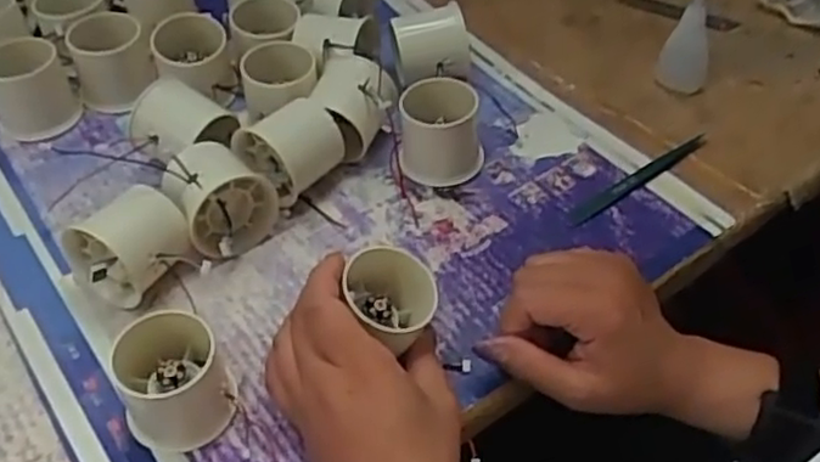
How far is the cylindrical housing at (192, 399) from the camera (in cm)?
41.7
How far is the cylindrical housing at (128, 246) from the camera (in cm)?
47.6
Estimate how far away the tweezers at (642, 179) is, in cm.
54.6
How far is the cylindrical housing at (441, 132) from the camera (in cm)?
54.2
